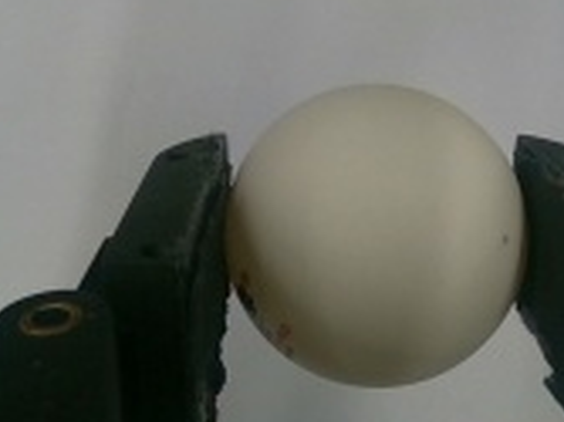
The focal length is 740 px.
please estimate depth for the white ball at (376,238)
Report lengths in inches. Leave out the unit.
3.0
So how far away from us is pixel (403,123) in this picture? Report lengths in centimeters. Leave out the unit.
8.2
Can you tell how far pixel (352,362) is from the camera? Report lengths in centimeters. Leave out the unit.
8.3
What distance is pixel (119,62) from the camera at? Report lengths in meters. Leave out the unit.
0.286
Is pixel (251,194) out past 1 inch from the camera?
Yes.
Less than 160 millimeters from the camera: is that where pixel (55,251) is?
No.
